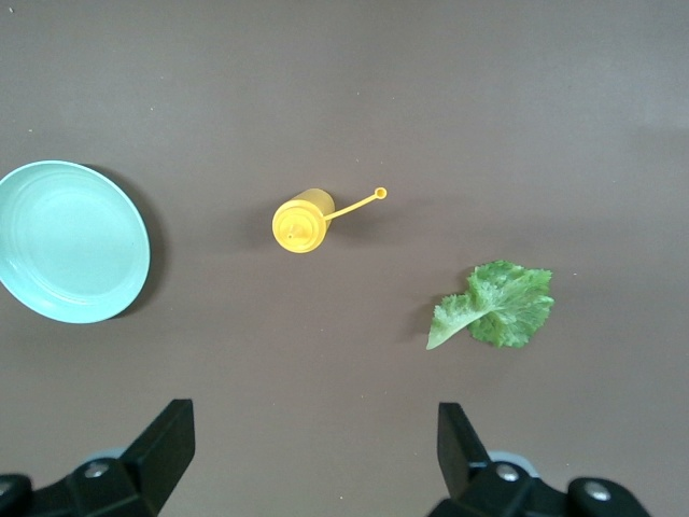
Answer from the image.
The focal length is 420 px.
<question>Tell me the along-axis distance from the gripper's tips to the leaf. In centimetres, please. Digits only.</question>
<answer>33.9</answer>
<question>how far left-right is the leaf relative to the hand
In centimetres, please. Digits only. Use signs: + is right.</question>
<answer>20.8</answer>
